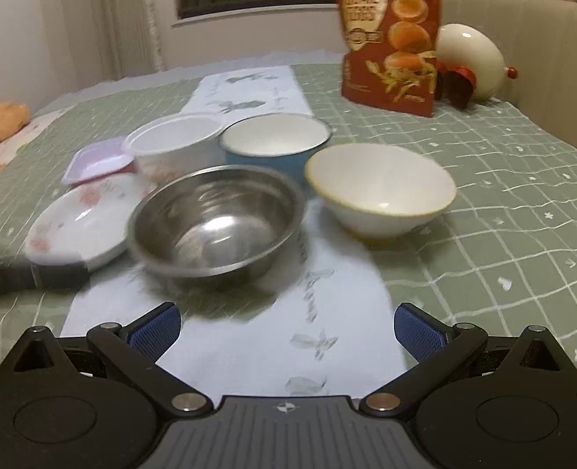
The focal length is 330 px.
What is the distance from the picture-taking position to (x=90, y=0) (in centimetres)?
152.0

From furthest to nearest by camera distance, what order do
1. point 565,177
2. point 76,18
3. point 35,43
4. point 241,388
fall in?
point 76,18 > point 35,43 > point 565,177 > point 241,388

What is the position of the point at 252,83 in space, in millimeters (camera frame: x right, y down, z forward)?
(-105, -435, 875)

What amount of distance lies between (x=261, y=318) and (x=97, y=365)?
0.183 m

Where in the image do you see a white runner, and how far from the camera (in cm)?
[237, 335], 24.2 cm

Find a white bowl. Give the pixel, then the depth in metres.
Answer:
[380,189], 0.359 metres

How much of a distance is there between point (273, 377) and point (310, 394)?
0.029 metres

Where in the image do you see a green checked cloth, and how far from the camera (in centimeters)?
(525, 202), 35.4 centimeters

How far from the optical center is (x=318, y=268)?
296mm

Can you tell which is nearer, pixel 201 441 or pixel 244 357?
pixel 201 441

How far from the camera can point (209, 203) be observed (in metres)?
0.355

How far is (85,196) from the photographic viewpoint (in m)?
0.385

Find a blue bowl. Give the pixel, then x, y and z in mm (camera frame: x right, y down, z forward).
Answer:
(275,145), at (-18, -122, 444)

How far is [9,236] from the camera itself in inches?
14.59

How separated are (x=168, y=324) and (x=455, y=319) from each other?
0.218m

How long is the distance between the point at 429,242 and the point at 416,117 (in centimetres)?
40.0

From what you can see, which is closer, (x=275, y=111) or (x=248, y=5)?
(x=275, y=111)

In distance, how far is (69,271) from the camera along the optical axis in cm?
27.7

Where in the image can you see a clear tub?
[175,148]

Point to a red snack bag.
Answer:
[390,35]

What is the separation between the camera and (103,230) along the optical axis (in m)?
0.363

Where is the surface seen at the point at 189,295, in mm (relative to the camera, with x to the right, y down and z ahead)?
(-87, 54, 276)

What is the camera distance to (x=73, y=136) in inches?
27.75
